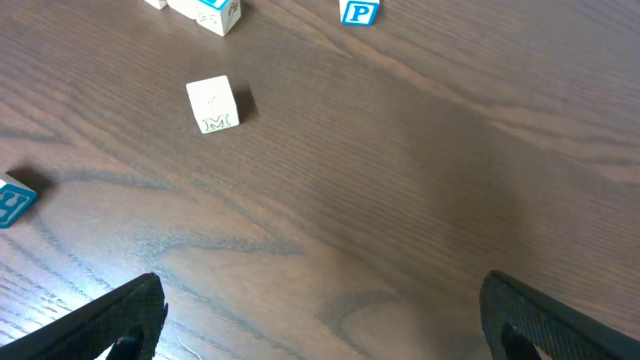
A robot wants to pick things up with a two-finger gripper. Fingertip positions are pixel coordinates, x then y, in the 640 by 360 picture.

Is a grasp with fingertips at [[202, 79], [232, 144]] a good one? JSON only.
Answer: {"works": true}

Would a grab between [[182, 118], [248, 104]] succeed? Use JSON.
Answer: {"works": true}

